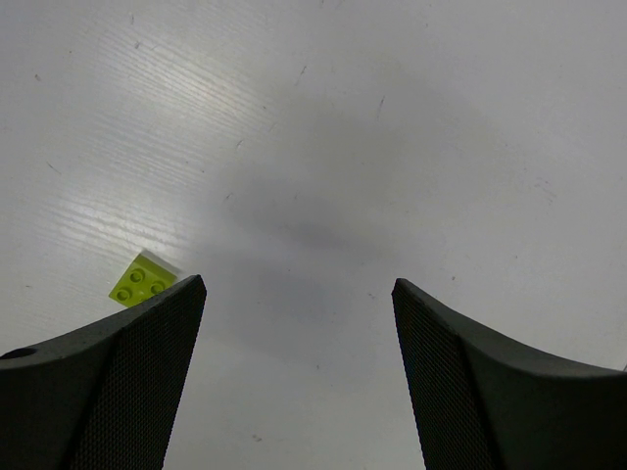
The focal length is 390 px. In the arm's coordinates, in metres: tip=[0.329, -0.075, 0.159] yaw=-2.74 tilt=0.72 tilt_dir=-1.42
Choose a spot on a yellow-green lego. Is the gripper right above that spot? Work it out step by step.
Yellow-green lego: at (144, 279)
Where the gripper would land: (263, 225)
Gap right in the picture ~ -0.085 m
Gap up in the picture ~ -0.034 m
Picture right, in the arm's axes = (cos(yaw), sin(yaw)) = (cos(-2.74), sin(-2.74)) = (-0.920, -0.391)
Picture up, in the arm's axes = (-sin(yaw), cos(yaw)) = (0.391, -0.920)
Move = gap right * picture right + gap up * picture up = -0.085 * (-0.920, -0.391) + (-0.034) * (0.391, -0.920) = (0.065, 0.065) m
Target = tip + move = (0.329, -0.075) + (0.065, 0.065) = (0.394, -0.010) m
Length of the move = sqrt(0.065**2 + 0.065**2) = 0.092 m
Lined up (within 0.02 m)? 0.092 >= 0.02, so no
